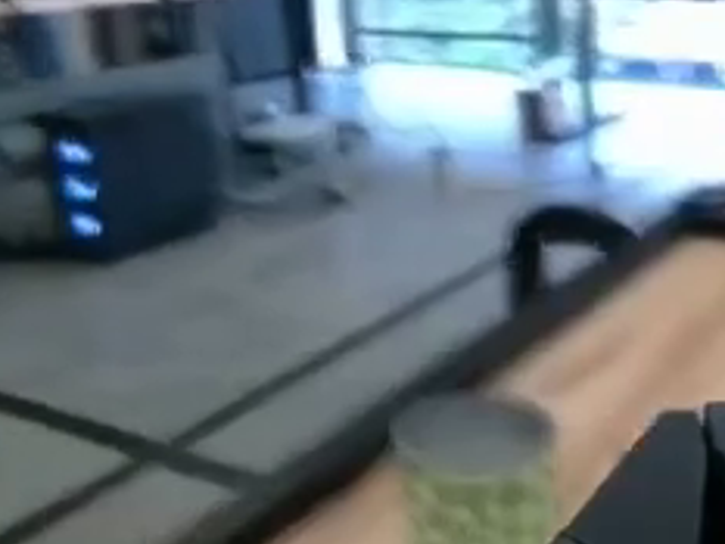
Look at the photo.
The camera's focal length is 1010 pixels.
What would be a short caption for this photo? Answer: Blurry room seen over a wooden tabletop
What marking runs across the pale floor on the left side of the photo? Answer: Dark straight lines cross each other on the pale floor.
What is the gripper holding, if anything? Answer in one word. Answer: Nothing
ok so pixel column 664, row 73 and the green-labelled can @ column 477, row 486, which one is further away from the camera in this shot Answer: pixel column 664, row 73
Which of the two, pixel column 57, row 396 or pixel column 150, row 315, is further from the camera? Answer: pixel column 150, row 315
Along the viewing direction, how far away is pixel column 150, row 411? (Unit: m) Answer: 2.36 meters
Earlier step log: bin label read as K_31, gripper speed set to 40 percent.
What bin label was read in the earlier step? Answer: K_31
